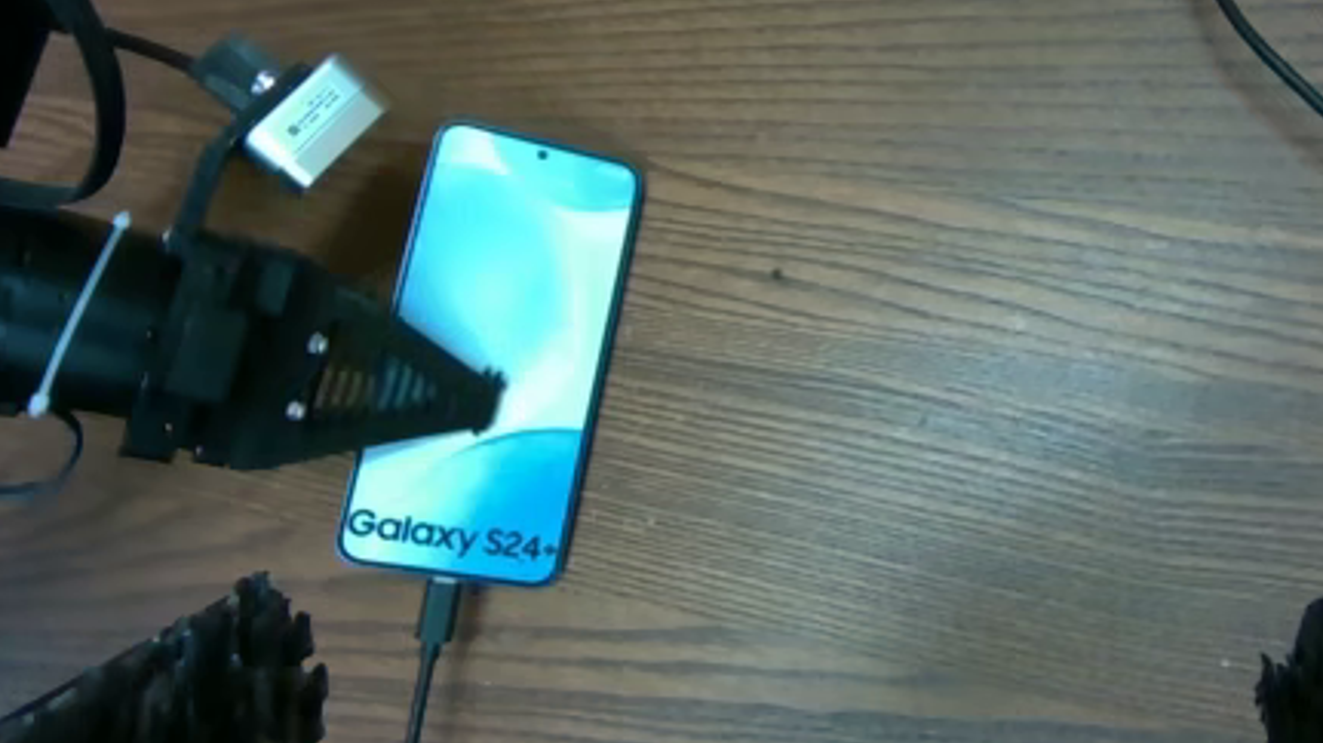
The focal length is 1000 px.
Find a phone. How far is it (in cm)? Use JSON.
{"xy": [529, 207], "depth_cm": 37.5}
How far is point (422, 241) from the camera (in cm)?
36.7
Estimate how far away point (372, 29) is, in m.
0.424
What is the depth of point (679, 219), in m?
0.378
